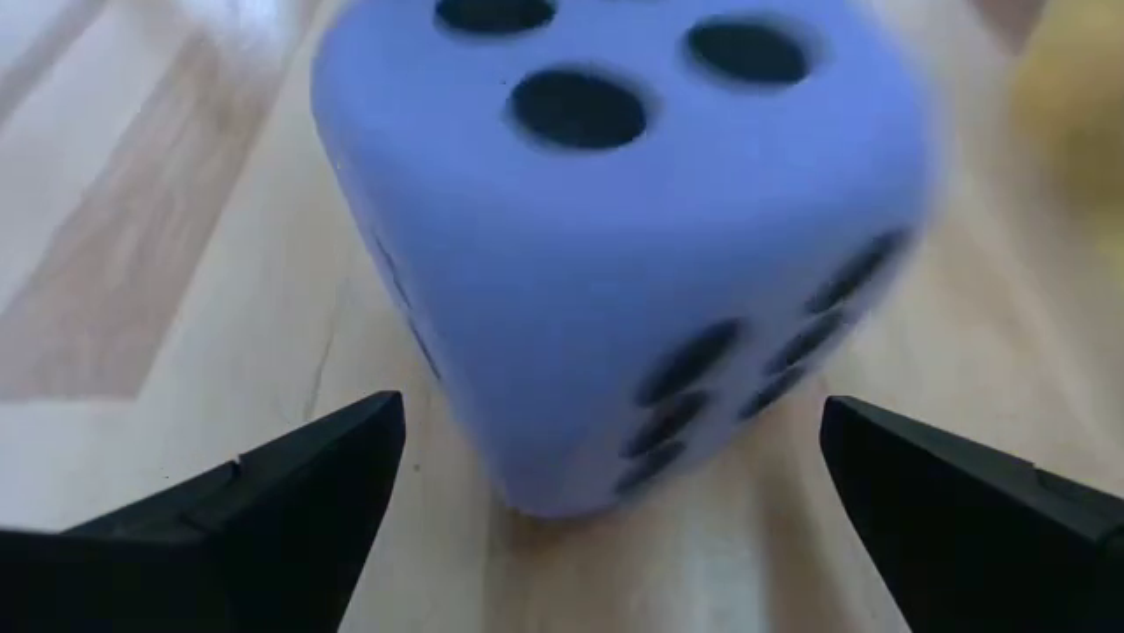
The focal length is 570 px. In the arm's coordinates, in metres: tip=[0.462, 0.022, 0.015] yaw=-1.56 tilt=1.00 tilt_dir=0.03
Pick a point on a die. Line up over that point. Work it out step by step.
Die: at (590, 116)
Going straight down, the gripper lands at: (617, 415)
Gap right in the picture ≈ -0.006 m
Gap up in the picture ≈ 0.011 m
Picture right, in the arm's axes = (cos(yaw), sin(yaw)) = (cos(-1.56), sin(-1.56)) = (0.011, -1.000)
Picture up, in the arm's axes = (-sin(yaw), cos(yaw)) = (1.000, 0.011)
Move = gap right · picture right + gap up · picture up = -0.006 · (0.011, -1.000) + 0.011 · (1.000, 0.011) = (0.011, 0.006) m
Goal = tip + move = (0.462, 0.022) + (0.011, 0.006) = (0.473, 0.028) m
Length of the move = √(0.011² + 0.006²) = 0.013 m
Already lined up (within 0.02 m)? 0.013 < 0.02, so yes
